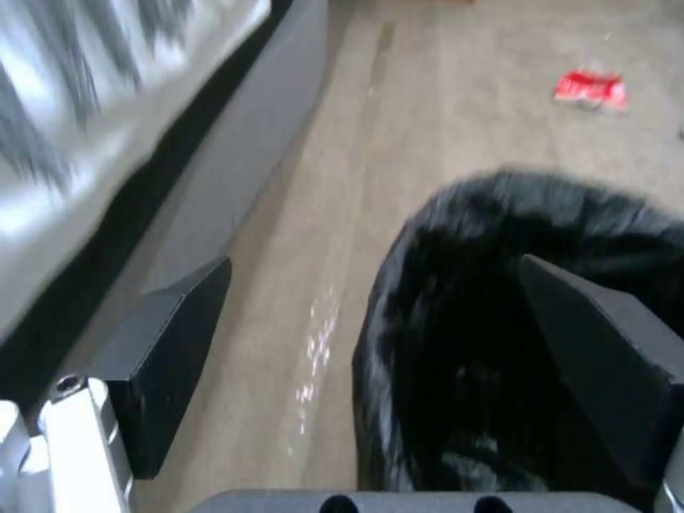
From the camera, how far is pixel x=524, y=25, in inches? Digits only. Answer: 45.8
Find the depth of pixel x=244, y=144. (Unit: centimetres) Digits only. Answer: 58.3
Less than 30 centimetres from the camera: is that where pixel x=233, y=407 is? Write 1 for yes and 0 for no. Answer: 0
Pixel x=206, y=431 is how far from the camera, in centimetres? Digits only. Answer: 43.6
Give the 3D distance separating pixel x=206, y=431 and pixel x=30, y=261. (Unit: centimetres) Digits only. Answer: 29.7
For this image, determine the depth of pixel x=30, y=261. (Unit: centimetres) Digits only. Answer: 18.6
